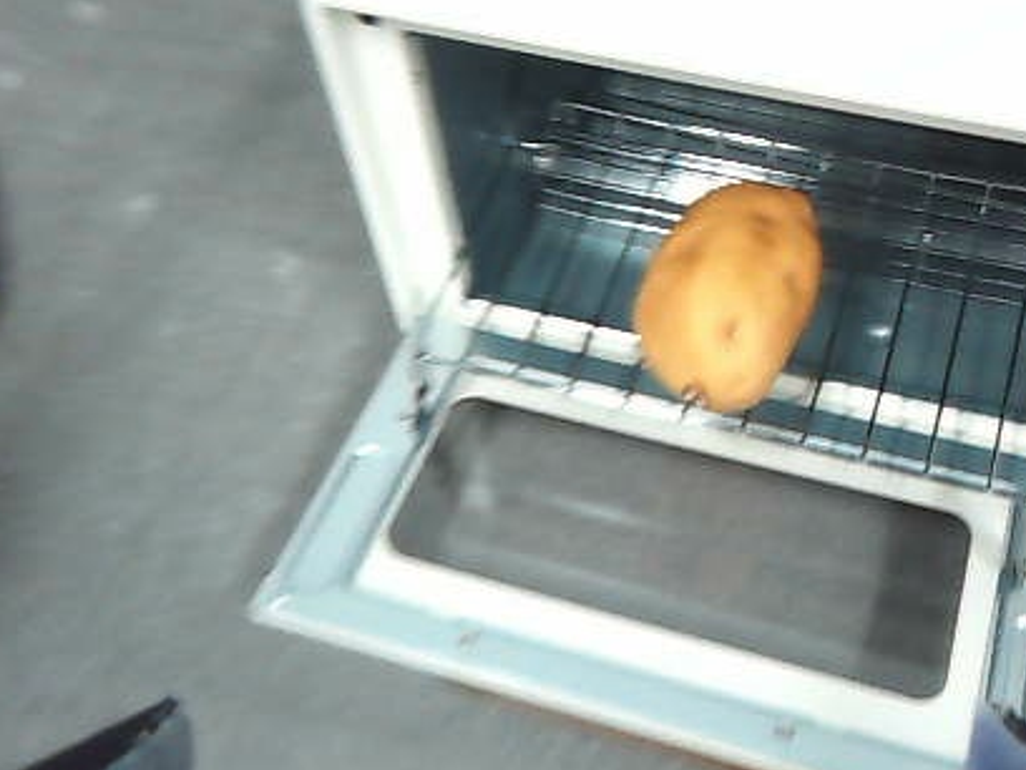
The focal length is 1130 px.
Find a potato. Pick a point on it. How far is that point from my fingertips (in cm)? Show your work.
Where the fingertips would meet: pixel (600, 728), depth ≈ 13.4 cm
Potato: pixel (735, 275), depth ≈ 39.3 cm
Ahead = object depth - fingertip depth = 39.3 - 13.4 = 25.9 cm
Right of the fingertips ≈ 4.7 cm
Down from the fingertips ≈ -10.7 cm
Straight-line distance = √(ahead² + right² + down²) = √(25.9² + 4.7² + (-10.7)²) = 28.4 cm
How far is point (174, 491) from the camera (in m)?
0.51
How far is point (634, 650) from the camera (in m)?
0.43
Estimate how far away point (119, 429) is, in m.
0.53
